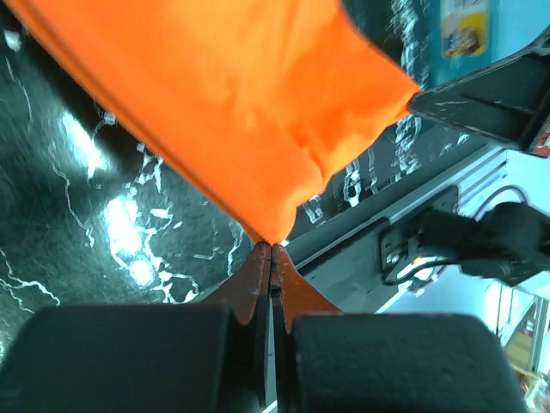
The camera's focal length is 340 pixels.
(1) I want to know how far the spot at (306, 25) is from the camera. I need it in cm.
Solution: ~26.9 centimetres
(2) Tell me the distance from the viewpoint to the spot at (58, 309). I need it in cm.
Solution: ~3.4 centimetres
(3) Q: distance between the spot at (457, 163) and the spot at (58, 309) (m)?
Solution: ~0.586 metres
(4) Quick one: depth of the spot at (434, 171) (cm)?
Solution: ~48.3 centimetres
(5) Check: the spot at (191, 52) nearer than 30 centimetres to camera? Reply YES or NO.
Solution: YES
